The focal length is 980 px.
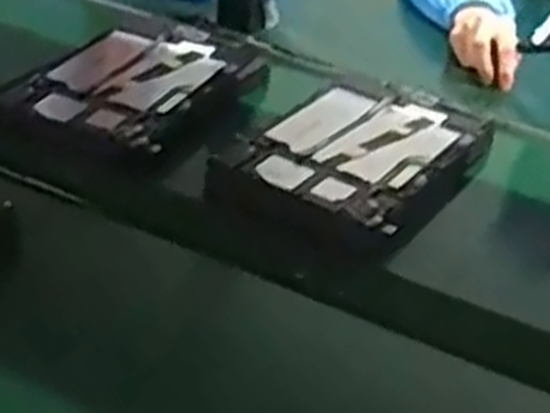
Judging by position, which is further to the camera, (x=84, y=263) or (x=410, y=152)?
(x=410, y=152)

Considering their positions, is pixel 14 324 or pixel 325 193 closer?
pixel 14 324

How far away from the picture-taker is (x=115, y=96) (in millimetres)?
885

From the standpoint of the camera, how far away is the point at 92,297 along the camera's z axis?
70.7cm

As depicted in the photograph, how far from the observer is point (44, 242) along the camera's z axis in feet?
2.326

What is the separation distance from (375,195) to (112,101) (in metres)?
0.256

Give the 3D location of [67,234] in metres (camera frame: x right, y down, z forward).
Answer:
(-0.153, 0.020, 0.718)

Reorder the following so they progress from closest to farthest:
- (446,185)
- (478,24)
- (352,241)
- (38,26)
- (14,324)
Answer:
(14,324) → (352,241) → (446,185) → (478,24) → (38,26)

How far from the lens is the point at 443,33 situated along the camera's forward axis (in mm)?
1090

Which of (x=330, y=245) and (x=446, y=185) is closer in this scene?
(x=330, y=245)

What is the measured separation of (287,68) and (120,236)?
38.1 centimetres

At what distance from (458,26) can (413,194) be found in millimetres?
321

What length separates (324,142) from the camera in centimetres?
84.1

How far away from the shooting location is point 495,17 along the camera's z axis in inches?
39.65

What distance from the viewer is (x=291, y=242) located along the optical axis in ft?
2.496

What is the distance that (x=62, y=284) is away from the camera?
70.8 centimetres

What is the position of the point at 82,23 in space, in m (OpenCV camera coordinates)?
(-0.255, -0.243, 1.283)

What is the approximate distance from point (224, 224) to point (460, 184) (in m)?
0.226

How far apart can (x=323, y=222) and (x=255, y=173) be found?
2.78 inches

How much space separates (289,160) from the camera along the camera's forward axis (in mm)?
803

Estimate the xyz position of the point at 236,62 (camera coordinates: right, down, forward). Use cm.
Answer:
(-3.7, -14.1, 95.7)

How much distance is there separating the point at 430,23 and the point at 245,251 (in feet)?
1.486

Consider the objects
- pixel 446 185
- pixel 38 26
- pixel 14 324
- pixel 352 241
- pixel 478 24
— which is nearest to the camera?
pixel 14 324
